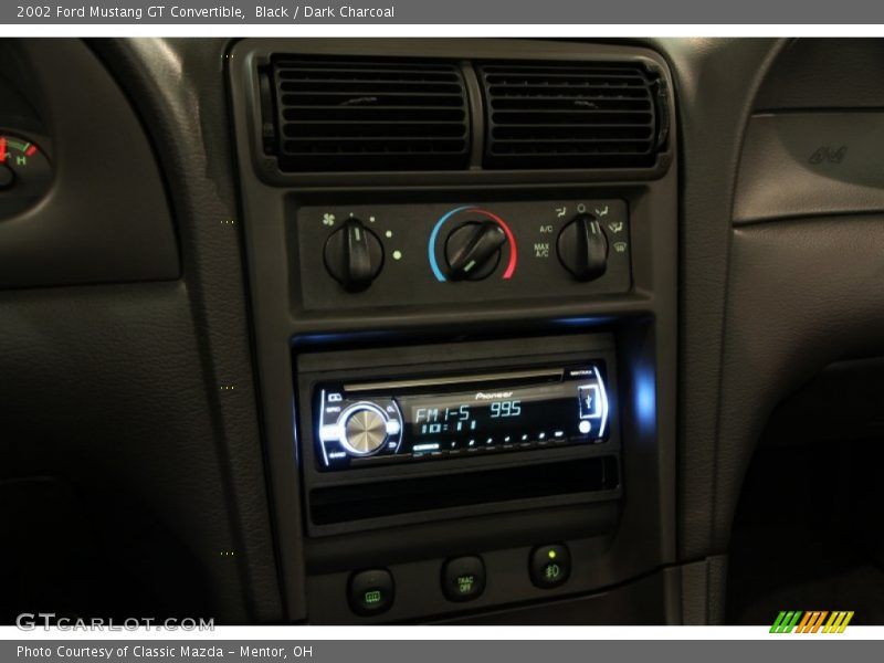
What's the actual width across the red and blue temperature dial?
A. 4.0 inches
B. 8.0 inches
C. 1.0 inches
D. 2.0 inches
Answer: D
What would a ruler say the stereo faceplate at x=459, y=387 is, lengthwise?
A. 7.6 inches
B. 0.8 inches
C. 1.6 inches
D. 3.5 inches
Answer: A
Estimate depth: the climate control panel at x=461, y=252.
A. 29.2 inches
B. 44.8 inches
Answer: A
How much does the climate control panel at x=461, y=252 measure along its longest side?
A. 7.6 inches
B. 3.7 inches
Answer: A
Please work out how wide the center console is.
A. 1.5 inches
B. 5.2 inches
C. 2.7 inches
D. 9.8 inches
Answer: D
